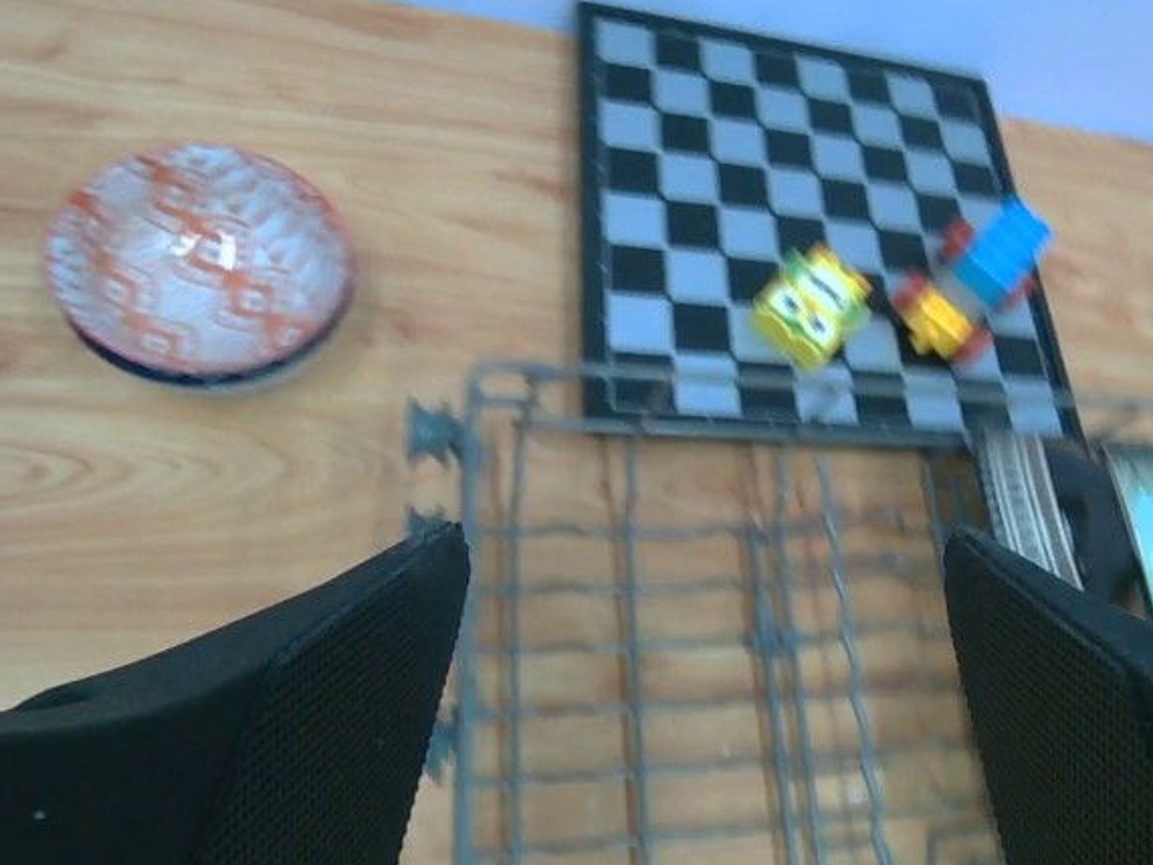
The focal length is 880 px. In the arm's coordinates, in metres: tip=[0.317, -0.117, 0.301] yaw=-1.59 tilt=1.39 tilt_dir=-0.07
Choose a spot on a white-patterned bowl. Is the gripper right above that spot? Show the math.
White-patterned bowl: at (200, 249)
Spot straight below the gripper: (535, 770)
Offset right in the image: about -0.187 m
Offset up in the image: about 0.217 m
Image right, in the arm's axes = (cos(yaw), sin(yaw)) = (cos(-1.59), sin(-1.59)) = (-0.019, -1.000)
Image up, in the arm's axes = (-sin(yaw), cos(yaw)) = (1.000, -0.019)
Move = offset right * image right + offset up * image up = -0.187 * (-0.019, -1.000) + 0.217 * (1.000, -0.019) = (0.221, 0.183) m
Goal = tip + move = (0.317, -0.117) + (0.221, 0.183) = (0.538, 0.066) m
Length of the move = sqrt(0.221^2 + 0.183^2) = 0.287 m
Lined up (within 0.02 m)? 0.287 >= 0.02, so no
